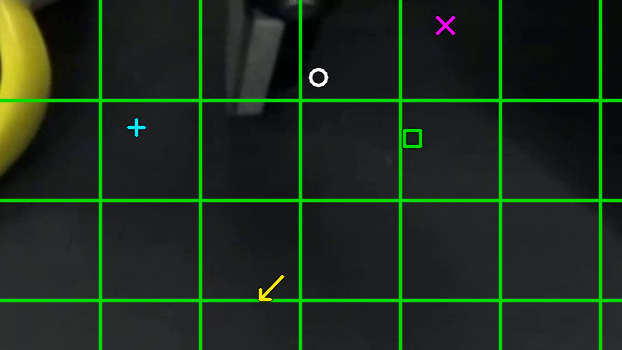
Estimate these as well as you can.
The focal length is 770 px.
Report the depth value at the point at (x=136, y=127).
15.9 cm, roughly.
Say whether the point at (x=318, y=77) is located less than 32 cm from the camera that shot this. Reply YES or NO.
YES
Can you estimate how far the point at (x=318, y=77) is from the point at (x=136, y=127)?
Just about 4.0 cm.
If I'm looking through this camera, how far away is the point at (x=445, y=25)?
Approximately 14.8 cm.
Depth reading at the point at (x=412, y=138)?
13.8 cm or so.
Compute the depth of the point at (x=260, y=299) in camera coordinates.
The point at (x=260, y=299) sits about 13.1 cm away.
